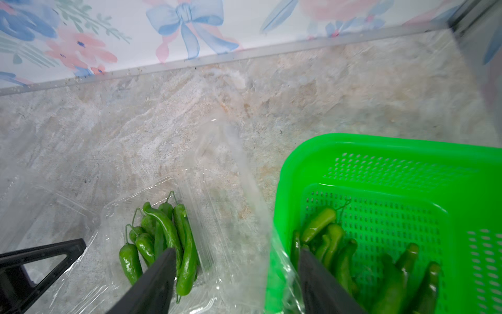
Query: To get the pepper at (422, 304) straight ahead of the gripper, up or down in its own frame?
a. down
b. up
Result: a
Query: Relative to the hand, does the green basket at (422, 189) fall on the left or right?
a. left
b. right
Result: b
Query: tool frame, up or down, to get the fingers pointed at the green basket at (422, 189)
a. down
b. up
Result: a
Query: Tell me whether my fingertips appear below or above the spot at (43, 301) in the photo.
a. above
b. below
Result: a
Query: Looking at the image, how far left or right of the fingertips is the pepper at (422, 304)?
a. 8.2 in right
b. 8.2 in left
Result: a
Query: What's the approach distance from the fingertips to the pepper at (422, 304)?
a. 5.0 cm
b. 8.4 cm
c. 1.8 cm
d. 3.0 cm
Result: a
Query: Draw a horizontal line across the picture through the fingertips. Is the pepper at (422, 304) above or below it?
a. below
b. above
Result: a
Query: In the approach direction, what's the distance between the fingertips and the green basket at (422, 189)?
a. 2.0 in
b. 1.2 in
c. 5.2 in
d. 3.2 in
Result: c
